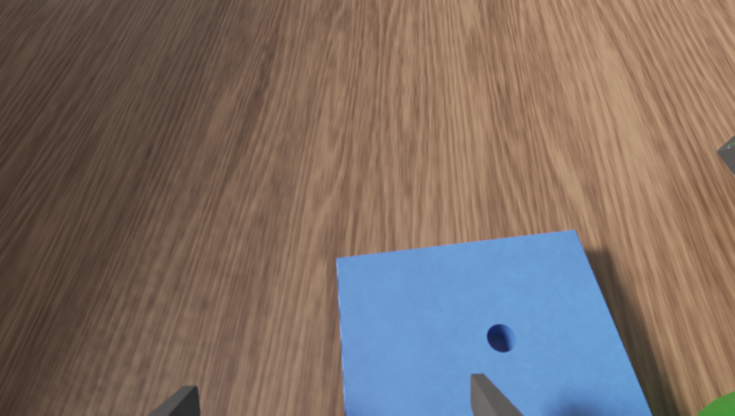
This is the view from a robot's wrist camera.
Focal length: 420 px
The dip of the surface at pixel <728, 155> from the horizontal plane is 90°.
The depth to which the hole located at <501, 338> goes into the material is 13 mm.
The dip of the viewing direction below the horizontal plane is 57°.
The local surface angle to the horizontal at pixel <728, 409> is 90°.
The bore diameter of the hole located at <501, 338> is 10 mm.
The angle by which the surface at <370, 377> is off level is 0°.
